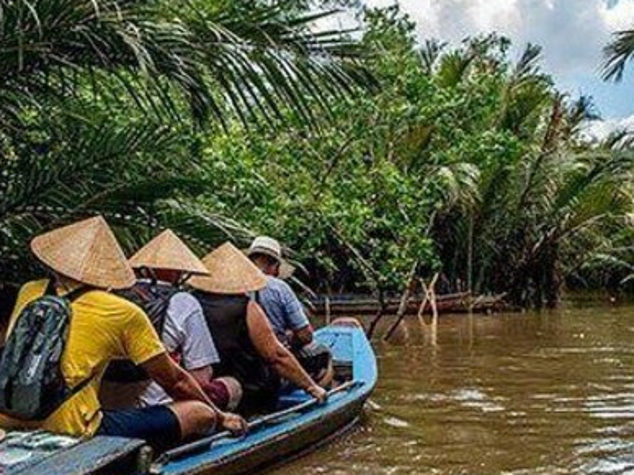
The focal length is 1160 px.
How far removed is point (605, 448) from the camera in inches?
289

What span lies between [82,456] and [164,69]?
11.1 feet

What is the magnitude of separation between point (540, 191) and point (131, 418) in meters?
21.9

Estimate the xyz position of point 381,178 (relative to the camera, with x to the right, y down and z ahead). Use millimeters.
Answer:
(904, -838, 16667)

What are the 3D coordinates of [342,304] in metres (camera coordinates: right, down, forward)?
(0.48, 1.31, 22.94)

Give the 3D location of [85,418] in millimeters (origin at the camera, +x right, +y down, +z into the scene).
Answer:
(-1048, 826, 5190)

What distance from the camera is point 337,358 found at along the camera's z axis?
917 cm

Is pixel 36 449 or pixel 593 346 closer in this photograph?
pixel 36 449

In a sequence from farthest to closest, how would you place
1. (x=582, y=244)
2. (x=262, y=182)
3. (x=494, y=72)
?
1. (x=582, y=244)
2. (x=494, y=72)
3. (x=262, y=182)

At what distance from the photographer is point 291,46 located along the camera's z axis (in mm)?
7744

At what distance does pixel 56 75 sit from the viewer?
762cm

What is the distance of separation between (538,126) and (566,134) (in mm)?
2897

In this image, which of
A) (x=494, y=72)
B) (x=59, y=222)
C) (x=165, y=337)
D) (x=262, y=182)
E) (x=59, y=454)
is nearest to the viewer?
(x=59, y=454)

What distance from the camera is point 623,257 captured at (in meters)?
36.5

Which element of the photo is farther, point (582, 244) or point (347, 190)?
point (582, 244)

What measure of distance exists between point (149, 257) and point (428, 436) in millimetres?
2528

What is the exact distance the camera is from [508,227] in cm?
2698

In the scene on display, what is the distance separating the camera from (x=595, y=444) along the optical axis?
745cm

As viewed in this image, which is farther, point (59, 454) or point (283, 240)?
point (283, 240)

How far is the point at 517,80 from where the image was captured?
27164 millimetres

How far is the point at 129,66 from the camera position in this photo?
7375mm

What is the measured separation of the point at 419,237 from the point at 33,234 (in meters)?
9.13

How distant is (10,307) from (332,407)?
15.9 feet
